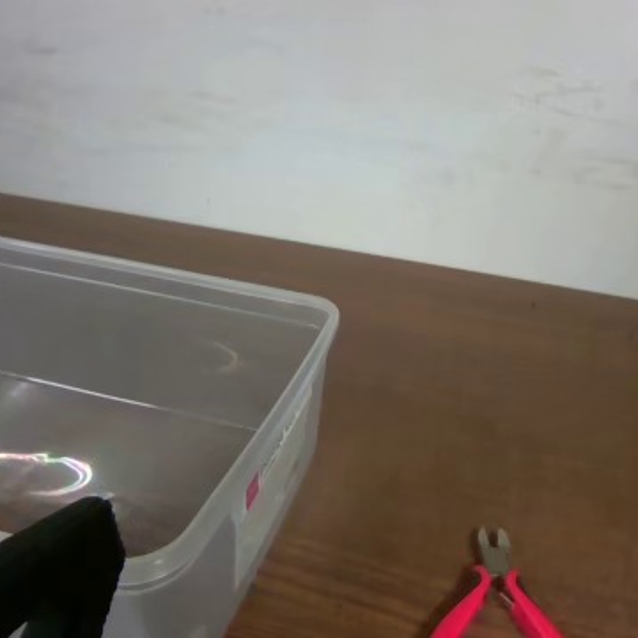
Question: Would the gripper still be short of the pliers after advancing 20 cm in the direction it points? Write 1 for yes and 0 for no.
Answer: 0

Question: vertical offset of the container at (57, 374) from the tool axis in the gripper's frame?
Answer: Down: 12.3 cm

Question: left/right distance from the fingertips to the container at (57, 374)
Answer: Left: 22.7 cm

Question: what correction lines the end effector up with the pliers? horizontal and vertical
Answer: Right: 4.9 cm and down: 16.0 cm

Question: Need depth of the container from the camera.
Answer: 38.3 cm

